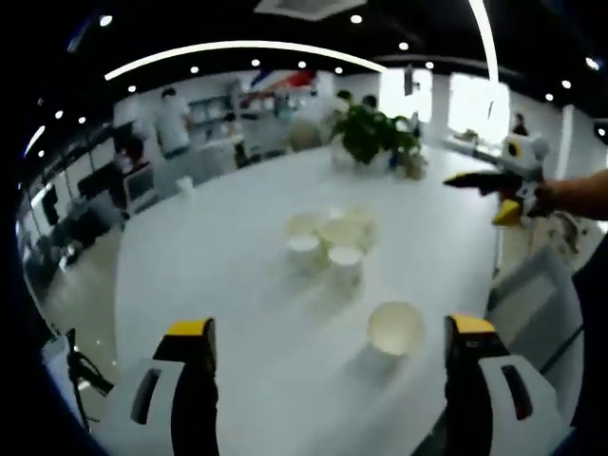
Measure the width of the small white cup at (302, 247) from the image. Roughly 2.0 in
please estimate depth for the white paper cup at (395, 327) Roughly 8.0 in
How far does the small white cup at (302, 247) lie from the point of view of this shot? Roughly 12.8 in
